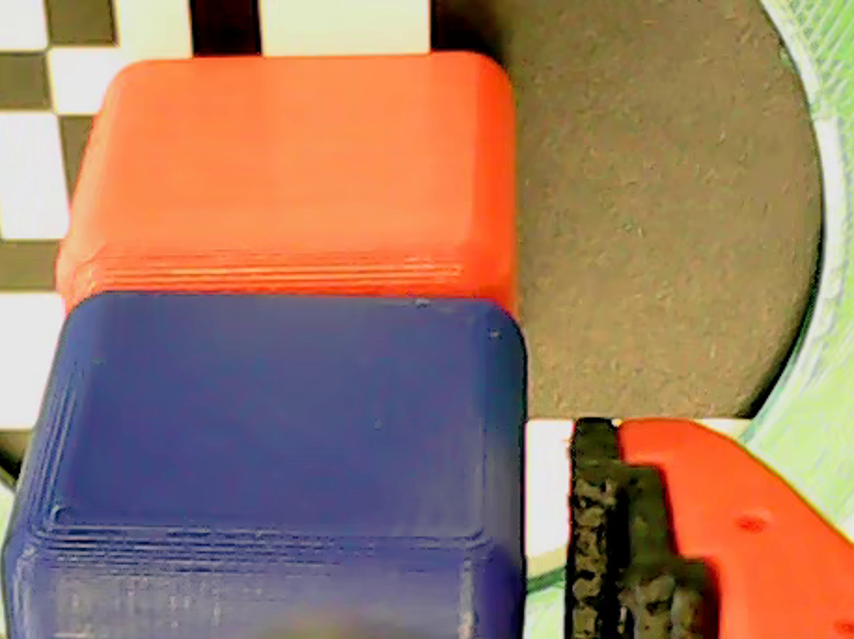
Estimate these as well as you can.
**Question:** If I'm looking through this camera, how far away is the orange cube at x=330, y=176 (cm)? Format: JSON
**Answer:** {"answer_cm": 7.0}

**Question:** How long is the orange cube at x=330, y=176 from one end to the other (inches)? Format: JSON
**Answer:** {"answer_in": 1.0}

